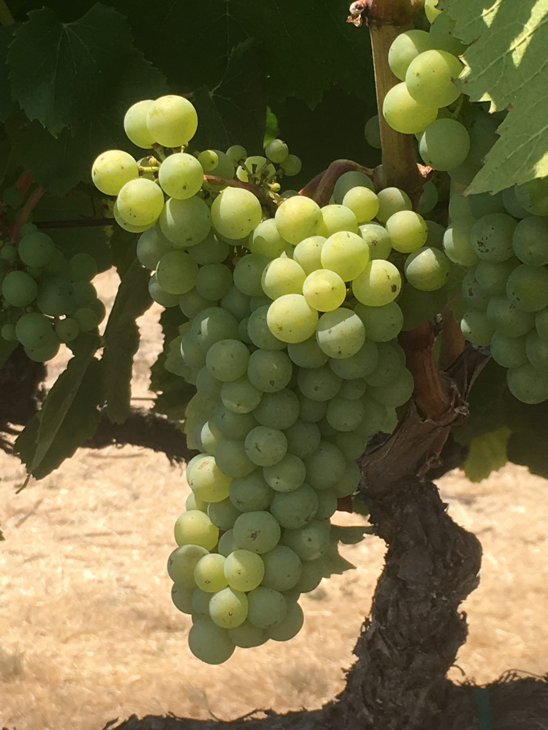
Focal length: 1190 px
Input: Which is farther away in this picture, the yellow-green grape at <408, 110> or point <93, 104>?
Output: That's point <93, 104>.
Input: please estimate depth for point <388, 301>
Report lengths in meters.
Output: The depth is 0.362 meters.
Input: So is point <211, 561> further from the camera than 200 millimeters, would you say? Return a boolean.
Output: true
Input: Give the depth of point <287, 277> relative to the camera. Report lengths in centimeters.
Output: Point <287, 277> sits about 36.3 centimeters away.
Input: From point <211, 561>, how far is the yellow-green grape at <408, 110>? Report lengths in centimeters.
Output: Best guess: 15.9 centimeters.
